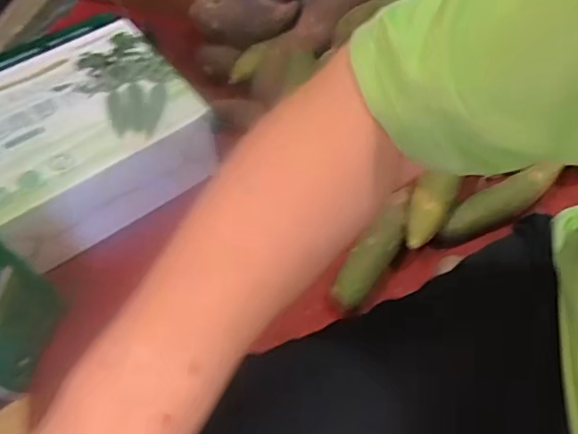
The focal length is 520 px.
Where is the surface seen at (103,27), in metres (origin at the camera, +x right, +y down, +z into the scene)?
(-0.312, -0.322, 0.920)

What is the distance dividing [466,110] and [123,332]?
159 mm

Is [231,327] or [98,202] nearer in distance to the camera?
[231,327]

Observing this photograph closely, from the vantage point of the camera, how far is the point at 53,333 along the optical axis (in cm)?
75.1

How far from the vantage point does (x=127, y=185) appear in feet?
2.56

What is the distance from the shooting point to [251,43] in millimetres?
953

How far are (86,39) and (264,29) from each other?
0.980ft

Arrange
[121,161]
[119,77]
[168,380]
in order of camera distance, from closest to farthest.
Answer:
[168,380] → [121,161] → [119,77]

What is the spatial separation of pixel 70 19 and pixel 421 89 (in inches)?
42.28

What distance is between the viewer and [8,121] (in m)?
0.80

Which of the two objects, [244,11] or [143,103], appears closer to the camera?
[143,103]

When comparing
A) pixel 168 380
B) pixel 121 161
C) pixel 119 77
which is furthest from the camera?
pixel 119 77

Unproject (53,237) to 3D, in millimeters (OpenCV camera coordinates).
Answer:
(-326, 28, 760)

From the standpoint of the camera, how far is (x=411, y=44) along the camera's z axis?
0.681 feet

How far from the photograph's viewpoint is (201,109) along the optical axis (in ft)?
2.61

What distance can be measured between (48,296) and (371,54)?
650 millimetres

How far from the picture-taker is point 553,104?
7.59 inches

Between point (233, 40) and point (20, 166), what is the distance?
41.8cm

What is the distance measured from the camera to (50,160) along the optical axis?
0.76m

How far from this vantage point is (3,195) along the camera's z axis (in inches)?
28.46

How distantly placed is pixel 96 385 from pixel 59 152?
0.65 m

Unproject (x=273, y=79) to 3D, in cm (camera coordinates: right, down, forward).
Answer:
(-2.5, -24.1, 91.3)

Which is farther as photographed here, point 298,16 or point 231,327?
point 298,16
